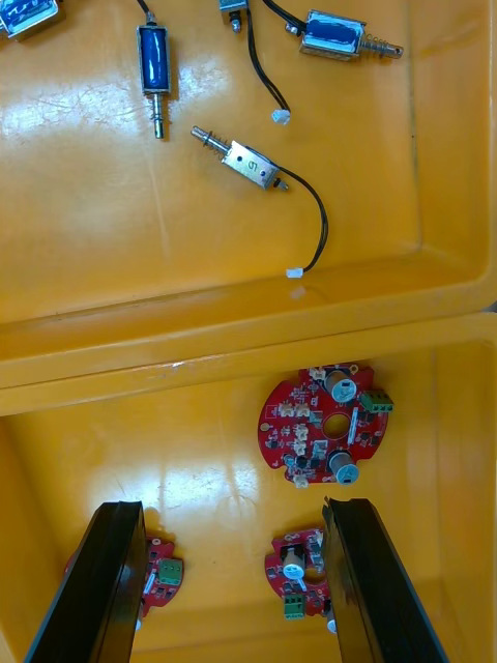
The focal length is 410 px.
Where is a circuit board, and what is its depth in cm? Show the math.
Location: (294, 427)
Endpoints: (258, 433), (387, 415)
Span in pixels = √((387 − 258)² + (433 − 415)²) = 130 px
Physical span ≈ 9.0 cm
Distance = focal length × physical span ÷ span in pixels = 410 × 9.0 ÷ 130 = 28.4 cm
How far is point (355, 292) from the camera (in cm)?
20.4
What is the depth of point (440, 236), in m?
0.224
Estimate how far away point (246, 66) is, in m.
0.220
